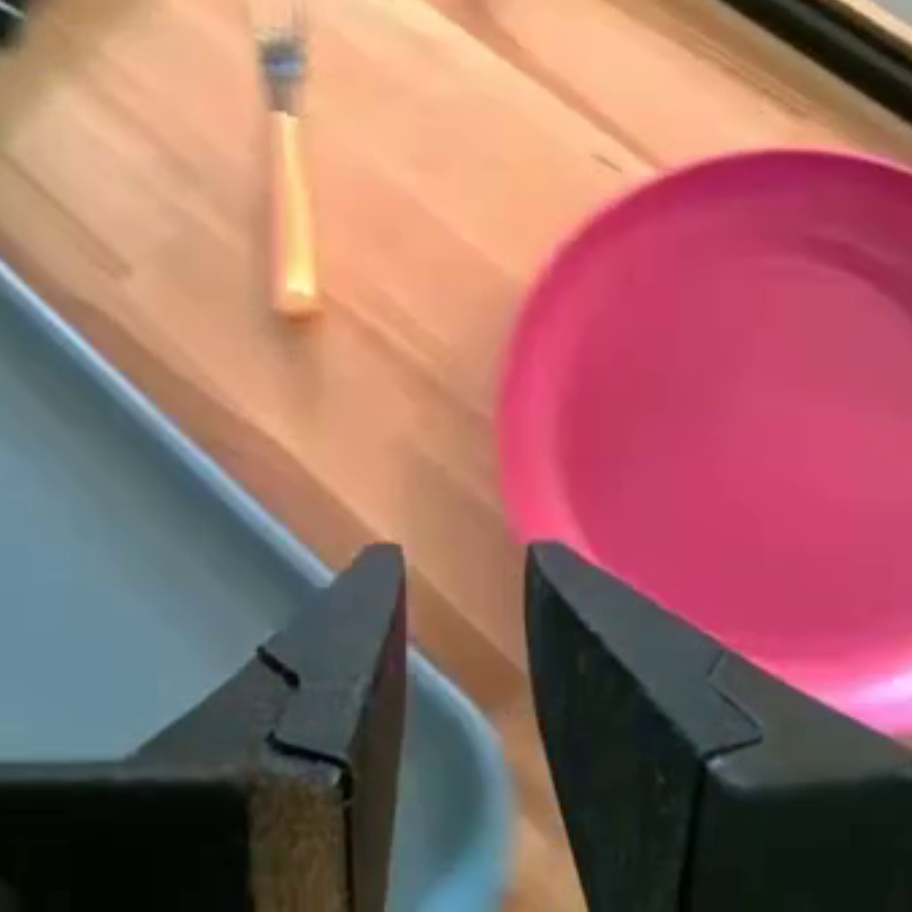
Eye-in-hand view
I want to add a text label beside the orange-tan handle on its side away from the gripper. Should it go to the left or right of the orange-tan handle? Format: JSON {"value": "left"}
Of the two upright gridlines in a rule-of-thirds overlay, which one, left or right, is closer to the orange-tan handle? Format: JSON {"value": "left"}
